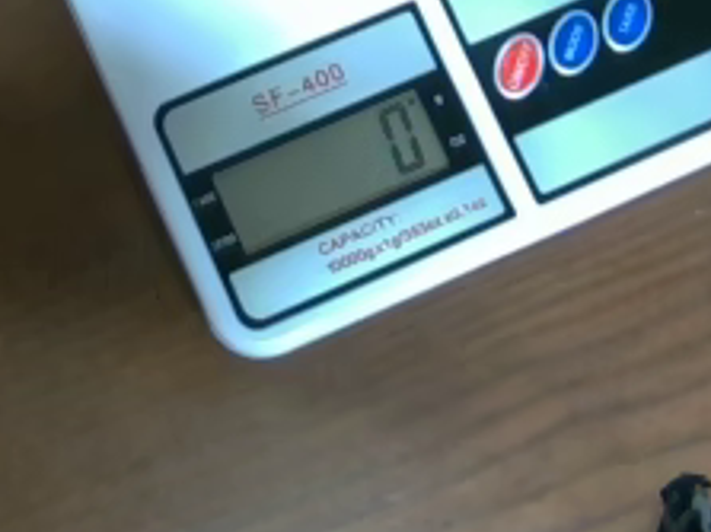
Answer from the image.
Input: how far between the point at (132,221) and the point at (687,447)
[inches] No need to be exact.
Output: The distance is about 5 inches.
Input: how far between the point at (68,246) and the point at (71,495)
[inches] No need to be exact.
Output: The distance is about 2 inches.
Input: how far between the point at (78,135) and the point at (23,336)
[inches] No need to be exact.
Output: The distance is about 2 inches.
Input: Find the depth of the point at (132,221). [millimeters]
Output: 246 millimeters from the camera.
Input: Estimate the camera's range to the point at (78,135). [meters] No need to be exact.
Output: About 0.25 meters from the camera.
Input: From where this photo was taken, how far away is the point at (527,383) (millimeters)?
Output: The camera is 253 millimeters from the point at (527,383).
